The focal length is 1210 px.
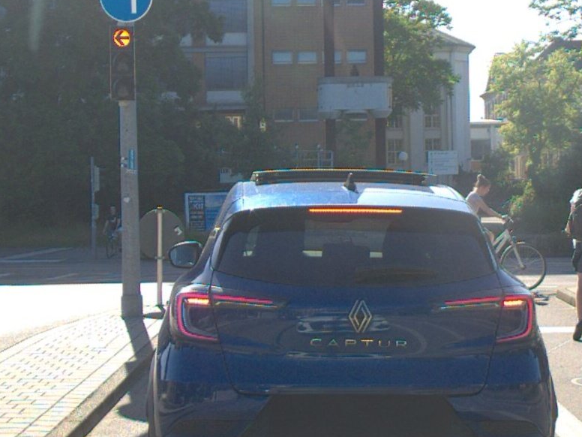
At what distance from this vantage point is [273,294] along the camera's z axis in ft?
16.2

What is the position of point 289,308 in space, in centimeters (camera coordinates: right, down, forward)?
(-1, 34, 488)

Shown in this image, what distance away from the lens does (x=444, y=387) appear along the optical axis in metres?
4.79

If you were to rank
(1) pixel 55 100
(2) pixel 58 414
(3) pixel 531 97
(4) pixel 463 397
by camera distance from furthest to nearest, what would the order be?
(3) pixel 531 97 → (1) pixel 55 100 → (2) pixel 58 414 → (4) pixel 463 397

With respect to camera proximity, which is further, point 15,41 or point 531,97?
point 531,97

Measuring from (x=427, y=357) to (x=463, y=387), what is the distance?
0.58ft

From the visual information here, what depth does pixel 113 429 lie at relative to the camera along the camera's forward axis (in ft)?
25.6

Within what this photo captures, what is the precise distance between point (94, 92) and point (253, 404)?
49.3m

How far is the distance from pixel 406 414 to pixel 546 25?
69.4m

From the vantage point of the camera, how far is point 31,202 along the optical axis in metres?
52.1

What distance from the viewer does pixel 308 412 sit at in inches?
192

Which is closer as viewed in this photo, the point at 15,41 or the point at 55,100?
the point at 15,41

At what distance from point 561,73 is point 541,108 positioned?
3946 millimetres

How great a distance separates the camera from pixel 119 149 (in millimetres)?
53408

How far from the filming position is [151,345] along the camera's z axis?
11290 millimetres

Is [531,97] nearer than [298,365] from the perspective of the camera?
No

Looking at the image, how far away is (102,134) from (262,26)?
1060 inches

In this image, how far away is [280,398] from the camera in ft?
15.9

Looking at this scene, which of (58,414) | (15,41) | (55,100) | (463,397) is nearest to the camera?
(463,397)

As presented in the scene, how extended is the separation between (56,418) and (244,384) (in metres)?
3.15

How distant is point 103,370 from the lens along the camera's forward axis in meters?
9.68

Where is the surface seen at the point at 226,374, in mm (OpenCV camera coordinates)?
(-254, 593, 4874)

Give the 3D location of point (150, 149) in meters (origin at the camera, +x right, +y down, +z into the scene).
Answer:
(-6.16, -2.89, 53.50)
